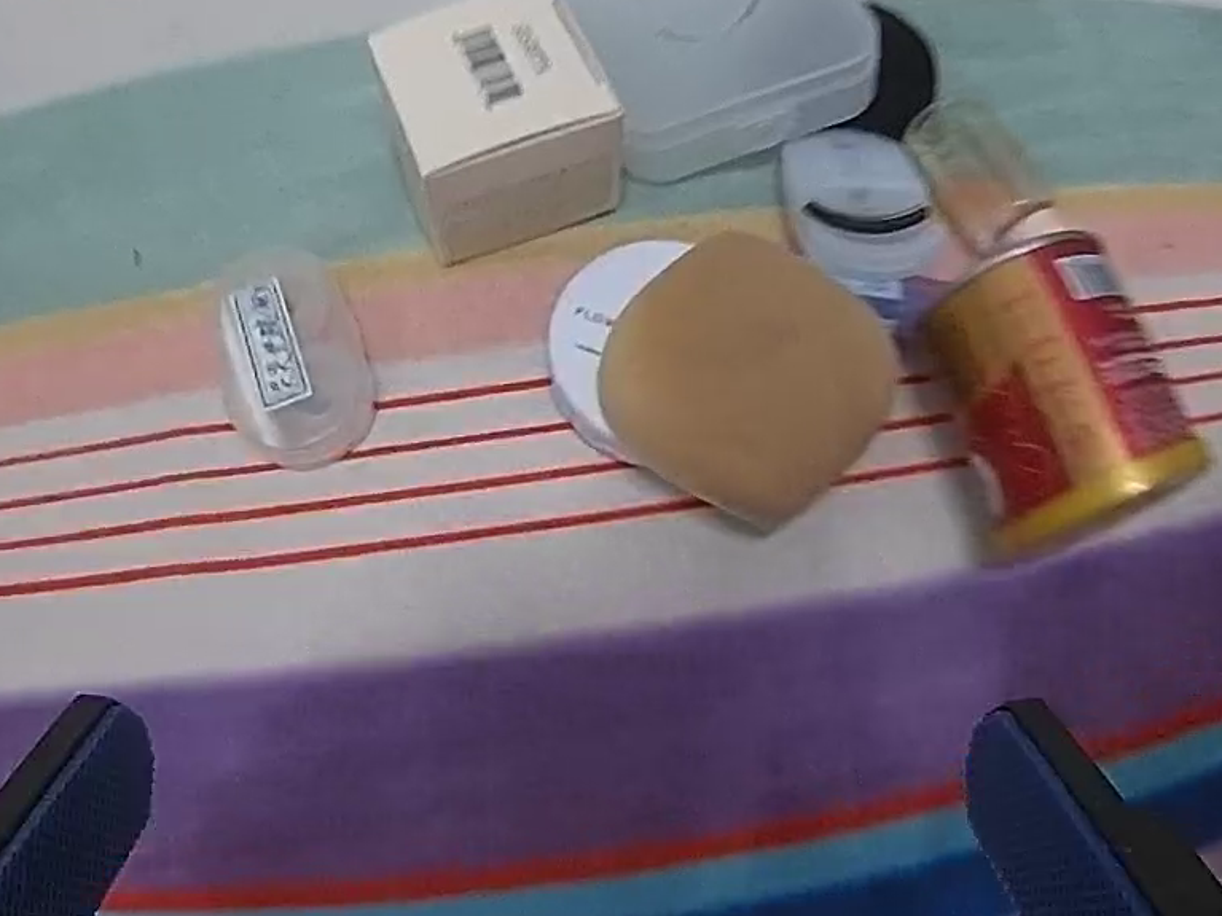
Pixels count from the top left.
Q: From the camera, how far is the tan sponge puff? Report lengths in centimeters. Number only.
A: 20.3
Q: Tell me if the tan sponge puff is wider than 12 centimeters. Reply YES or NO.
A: NO
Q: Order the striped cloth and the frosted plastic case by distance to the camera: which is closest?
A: striped cloth
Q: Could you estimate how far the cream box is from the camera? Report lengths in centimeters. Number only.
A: 22.2
